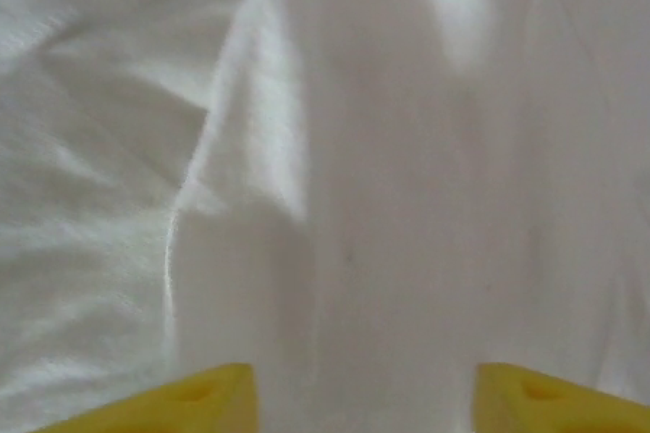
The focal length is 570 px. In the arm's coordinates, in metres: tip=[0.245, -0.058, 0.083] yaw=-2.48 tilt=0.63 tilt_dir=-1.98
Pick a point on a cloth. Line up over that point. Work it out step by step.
Cloth: pixel (384, 162)
Where the gripper would land: (227, 279)
Offset right in the picture ~ 0.049 m
Offset up in the picture ~ 0.027 m
Picture right, in the arm's axes = (cos(yaw), sin(yaw)) = (cos(-2.48), sin(-2.48)) = (-0.789, -0.614)
Picture up, in the arm's axes = (-sin(yaw), cos(yaw)) = (0.614, -0.789)
Move = offset right * picture right + offset up * picture up = 0.049 * (-0.789, -0.614) + 0.027 * (0.614, -0.789) = (-0.022, -0.051) m
New position = tip + move = (0.245, -0.058) + (-0.022, -0.051) = (0.223, -0.109) m
Length of the move = sqrt((-0.022)**2 + (-0.051)**2) = 0.056 m
Already lined up (within 0.02 m)? 0.056 >= 0.02, so no
